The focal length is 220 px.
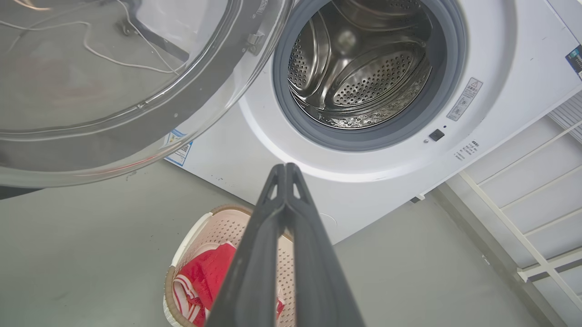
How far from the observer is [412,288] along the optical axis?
2.824 ft

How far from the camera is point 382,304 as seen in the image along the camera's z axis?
2.419ft

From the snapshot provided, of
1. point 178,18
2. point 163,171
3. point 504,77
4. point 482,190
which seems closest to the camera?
point 178,18

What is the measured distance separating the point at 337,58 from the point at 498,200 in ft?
5.217

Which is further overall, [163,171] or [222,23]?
[163,171]

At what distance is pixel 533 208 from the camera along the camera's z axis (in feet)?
4.381

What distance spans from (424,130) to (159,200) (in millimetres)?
643

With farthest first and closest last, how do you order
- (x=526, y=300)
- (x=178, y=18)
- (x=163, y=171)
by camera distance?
(x=526, y=300)
(x=163, y=171)
(x=178, y=18)

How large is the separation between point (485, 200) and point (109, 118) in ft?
6.727

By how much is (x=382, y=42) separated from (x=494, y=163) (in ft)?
4.749

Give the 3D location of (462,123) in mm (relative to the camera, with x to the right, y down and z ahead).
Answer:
(349, -67, 445)

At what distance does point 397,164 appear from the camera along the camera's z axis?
52.7cm

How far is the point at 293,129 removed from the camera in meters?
0.515

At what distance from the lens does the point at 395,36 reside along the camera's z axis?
66.8 centimetres

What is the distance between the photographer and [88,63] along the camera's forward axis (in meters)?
0.194

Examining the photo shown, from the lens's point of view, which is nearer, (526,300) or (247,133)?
(247,133)

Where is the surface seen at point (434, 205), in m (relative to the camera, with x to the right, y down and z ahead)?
(0.972, 0.329, 1.486)

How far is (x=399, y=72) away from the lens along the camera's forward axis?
73.0cm

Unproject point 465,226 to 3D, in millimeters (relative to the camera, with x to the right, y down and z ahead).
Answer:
(1227, 486, 1523)

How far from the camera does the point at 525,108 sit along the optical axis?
390 millimetres

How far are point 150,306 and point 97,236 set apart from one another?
0.180 metres

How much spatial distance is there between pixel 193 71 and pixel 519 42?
49.3 centimetres

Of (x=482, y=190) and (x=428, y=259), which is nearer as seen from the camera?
(x=428, y=259)
